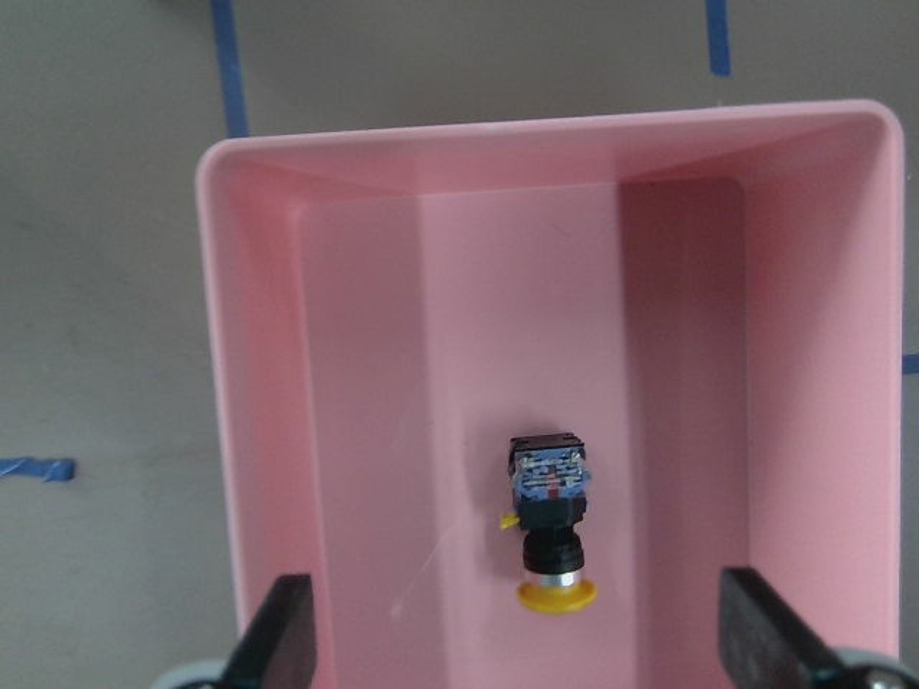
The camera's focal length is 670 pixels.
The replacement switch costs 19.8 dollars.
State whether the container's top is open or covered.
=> Open
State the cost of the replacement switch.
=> The replacement switch costs 19.8 dollars.
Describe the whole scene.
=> A pink rectangular container sits on a grey surface marked with strips of blue tape. Inside it lies a small push-button switch with a black and blue body and a yellow cap. Two dark gripper fingers reach in at the bottom edge of the view.
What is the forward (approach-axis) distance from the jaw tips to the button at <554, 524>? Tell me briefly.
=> 5.6 inches.
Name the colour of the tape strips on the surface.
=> Blue
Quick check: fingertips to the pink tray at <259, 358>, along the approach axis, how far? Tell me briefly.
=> 4.2 inches.
